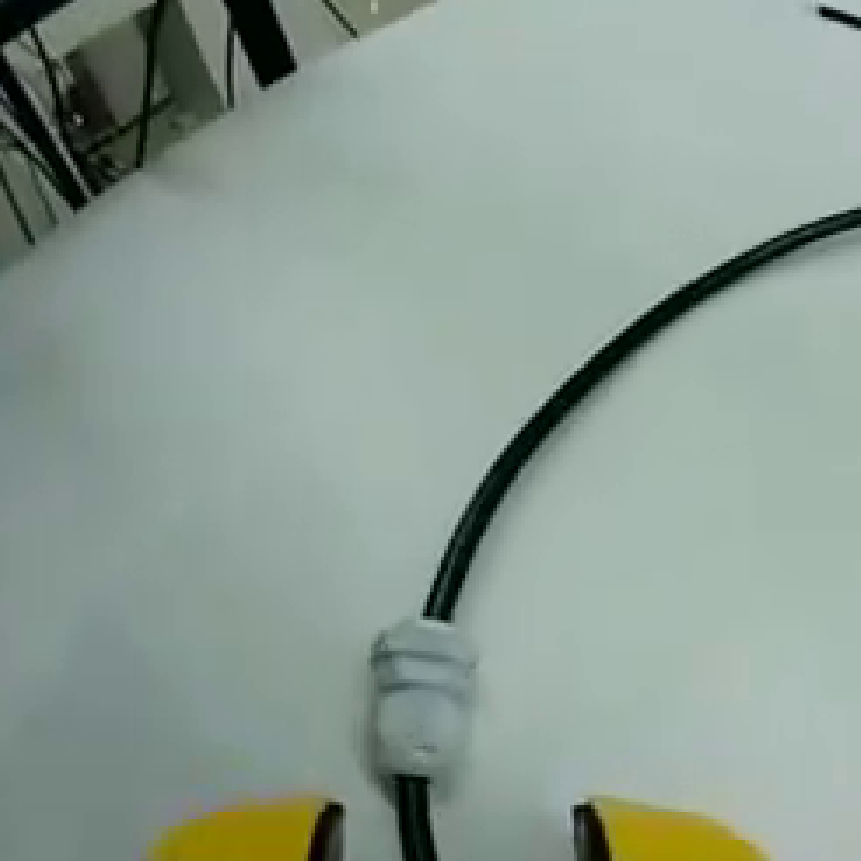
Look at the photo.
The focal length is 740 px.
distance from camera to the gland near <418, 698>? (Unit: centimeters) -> 14.3
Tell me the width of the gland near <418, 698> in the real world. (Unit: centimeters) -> 2.1
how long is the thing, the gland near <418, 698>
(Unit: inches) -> 1.3
